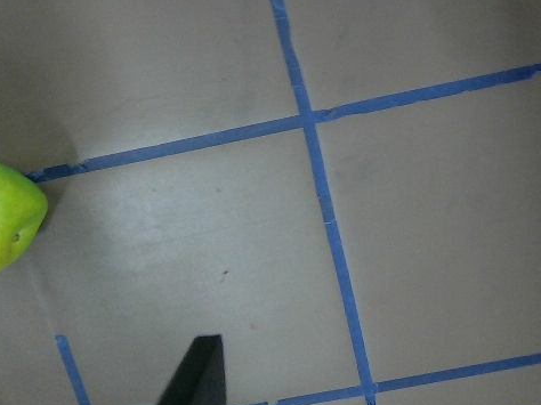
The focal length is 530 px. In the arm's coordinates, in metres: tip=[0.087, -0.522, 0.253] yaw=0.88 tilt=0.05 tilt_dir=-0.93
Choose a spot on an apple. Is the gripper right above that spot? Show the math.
Apple: pixel (11, 205)
Going straight down, the gripper lands at: (362, 175)
Offset right in the image ≈ -0.245 m
Offset up in the image ≈ -0.007 m
Image right, in the arm's axes = (cos(yaw), sin(yaw)) = (cos(0.88), sin(0.88)) = (0.637, 0.771)
Image up, in the arm's axes = (-sin(yaw), cos(yaw)) = (-0.771, 0.637)
Move = offset right · image right + offset up · image up = -0.245 · (0.637, 0.771) + (-0.007) · (-0.771, 0.637) = (-0.151, -0.193) m
New position = tip + move = (0.087, -0.522) + (-0.151, -0.193) = (-0.064, -0.715) m
Length of the move = √((-0.151)² + (-0.193)²) = 0.245 m
Lined up (within 0.02 m)? 0.245 ≥ 0.02, so no
